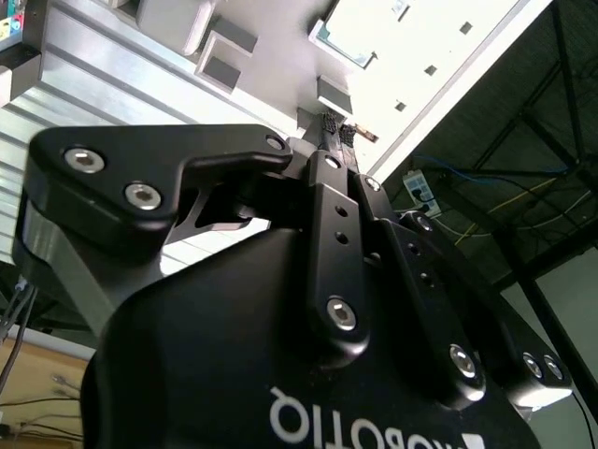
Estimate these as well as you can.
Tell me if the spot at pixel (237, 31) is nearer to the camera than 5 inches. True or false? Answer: False
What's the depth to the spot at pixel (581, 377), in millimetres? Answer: It's 1010 millimetres away.
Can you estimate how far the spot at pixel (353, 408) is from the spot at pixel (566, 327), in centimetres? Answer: 152.1 centimetres
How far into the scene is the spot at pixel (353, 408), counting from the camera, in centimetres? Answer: About 6.6 centimetres.
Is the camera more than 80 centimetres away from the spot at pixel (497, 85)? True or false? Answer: True
